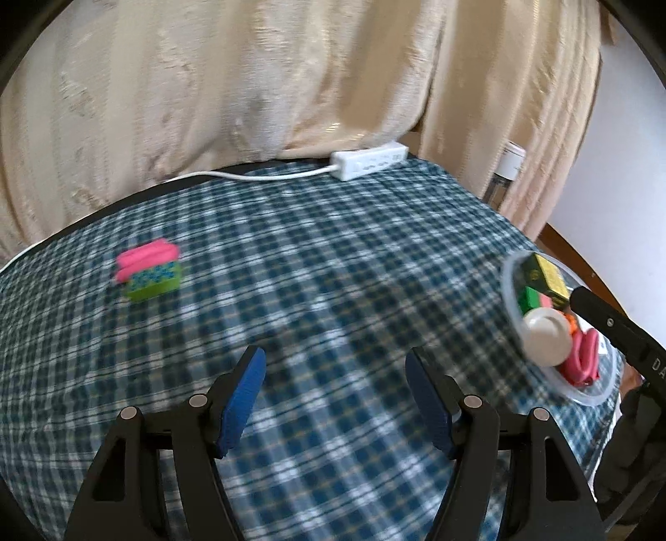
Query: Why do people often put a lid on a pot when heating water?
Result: A lid keeps the heat in, so the water boils sooner.
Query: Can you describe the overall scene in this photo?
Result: A table with a checked cloth stands in front of a pale, shiny curtain. A few small items sit on it, including a bowl of colourful odds and ends, a pink and green item, and a white power strip. Black gripper fingers reach in from the bottom edge.
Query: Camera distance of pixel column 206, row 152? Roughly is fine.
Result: about 0.35 m
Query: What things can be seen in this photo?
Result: Curtain, checked cloth, power strip with cord, pink and green item, bowl of small objects, black gripper fingers
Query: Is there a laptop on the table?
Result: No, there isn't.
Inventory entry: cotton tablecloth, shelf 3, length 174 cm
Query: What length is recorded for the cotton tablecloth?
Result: The recorded length is 174 cm.
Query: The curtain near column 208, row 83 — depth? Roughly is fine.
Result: about 0.25 m
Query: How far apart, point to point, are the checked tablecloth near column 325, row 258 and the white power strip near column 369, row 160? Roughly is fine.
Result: about 0.24 m
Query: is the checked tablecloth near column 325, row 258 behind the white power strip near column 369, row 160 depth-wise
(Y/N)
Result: N
